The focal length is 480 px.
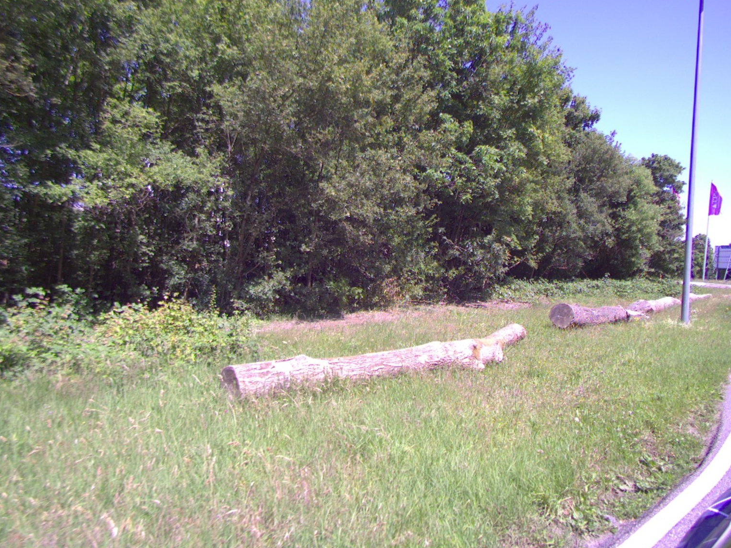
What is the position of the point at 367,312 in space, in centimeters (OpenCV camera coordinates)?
(3, 96, 1237)

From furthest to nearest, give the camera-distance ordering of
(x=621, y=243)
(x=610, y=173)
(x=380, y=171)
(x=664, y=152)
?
(x=664, y=152) → (x=621, y=243) → (x=610, y=173) → (x=380, y=171)

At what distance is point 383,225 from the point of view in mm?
14365

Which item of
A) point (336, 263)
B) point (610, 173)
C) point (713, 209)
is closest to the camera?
point (336, 263)

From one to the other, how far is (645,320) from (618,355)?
522 centimetres

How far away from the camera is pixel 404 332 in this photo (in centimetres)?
886

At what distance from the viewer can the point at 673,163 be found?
32.2 metres

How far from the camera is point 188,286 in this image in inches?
472

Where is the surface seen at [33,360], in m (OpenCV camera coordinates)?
(-3.78, 0.94, 5.24)

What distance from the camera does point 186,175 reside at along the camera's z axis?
8.82 metres

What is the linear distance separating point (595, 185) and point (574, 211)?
196 cm

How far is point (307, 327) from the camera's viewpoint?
9512mm

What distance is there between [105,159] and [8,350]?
190 inches

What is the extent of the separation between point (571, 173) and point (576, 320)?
1429 centimetres

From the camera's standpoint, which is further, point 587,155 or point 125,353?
point 587,155

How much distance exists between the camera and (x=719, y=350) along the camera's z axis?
26.1ft

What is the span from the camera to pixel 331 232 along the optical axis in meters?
10.6

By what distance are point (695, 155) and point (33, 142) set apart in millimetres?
14735

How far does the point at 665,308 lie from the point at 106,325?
675 inches

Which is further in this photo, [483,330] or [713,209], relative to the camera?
[713,209]

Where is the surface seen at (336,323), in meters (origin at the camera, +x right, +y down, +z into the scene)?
(-0.65, 1.05, 10.56)

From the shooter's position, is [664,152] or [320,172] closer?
[320,172]

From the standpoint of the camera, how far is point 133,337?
6361mm
